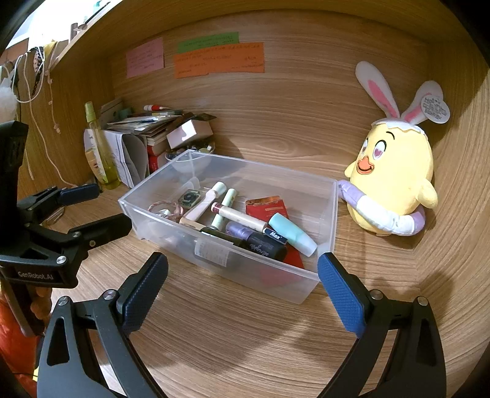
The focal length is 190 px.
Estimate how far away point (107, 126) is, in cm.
36.0
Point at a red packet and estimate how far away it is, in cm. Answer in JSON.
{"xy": [266, 206], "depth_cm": 26.6}
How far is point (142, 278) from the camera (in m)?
0.078
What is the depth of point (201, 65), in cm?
31.2
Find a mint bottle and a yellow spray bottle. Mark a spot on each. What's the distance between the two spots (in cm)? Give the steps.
Mint bottle: pixel (292, 234), depth ≈ 23.2 cm
Yellow spray bottle: pixel (99, 147), depth ≈ 31.8 cm
Offset in the image plane ≈ 41.4 cm
Depth offset = 31.8 - 23.2 = 8.6 cm
Total distance = sqrt(offset in the image plane^2 + depth offset^2) = sqrt(41.4^2 + 8.6^2) = 42.3 cm
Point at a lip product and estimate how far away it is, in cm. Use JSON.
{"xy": [238, 218], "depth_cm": 24.9}
